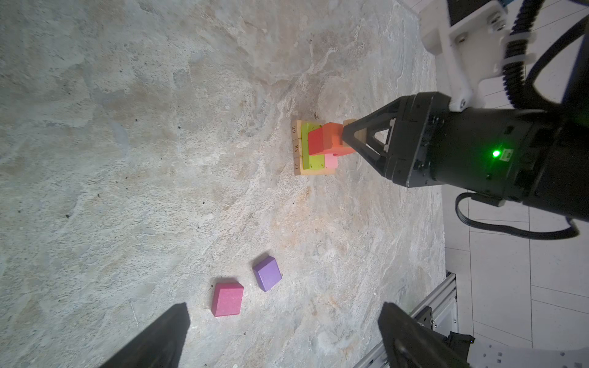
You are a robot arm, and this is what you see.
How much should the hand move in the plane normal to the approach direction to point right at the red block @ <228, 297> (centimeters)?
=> Aligning the claw with the red block @ <228, 297> in the tool frame takes 6.2cm to the left and 11.4cm down.
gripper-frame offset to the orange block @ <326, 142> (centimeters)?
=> Estimate: 5.7cm to the right, 2.7cm up and 20.3cm forward.
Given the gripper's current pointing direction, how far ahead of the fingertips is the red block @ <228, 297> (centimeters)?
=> 10.2cm from the fingertips.
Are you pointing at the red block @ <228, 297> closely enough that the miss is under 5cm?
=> No.
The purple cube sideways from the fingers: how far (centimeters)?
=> About 2.0cm to the left, I think.
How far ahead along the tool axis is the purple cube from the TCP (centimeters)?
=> About 13.7cm, forward only.
